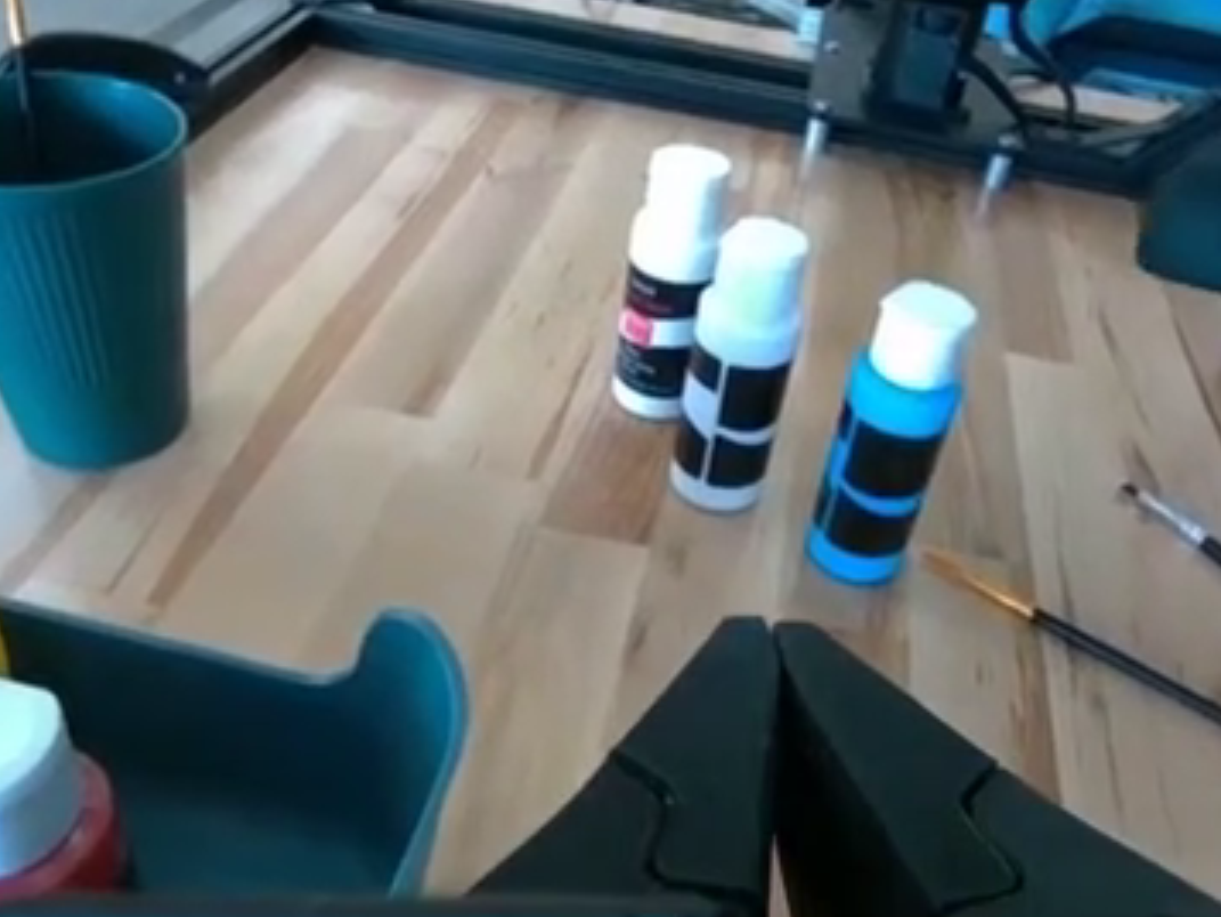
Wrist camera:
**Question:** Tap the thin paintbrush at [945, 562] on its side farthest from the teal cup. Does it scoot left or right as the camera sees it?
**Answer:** Left.

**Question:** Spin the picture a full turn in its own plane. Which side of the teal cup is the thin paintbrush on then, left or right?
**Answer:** Right.

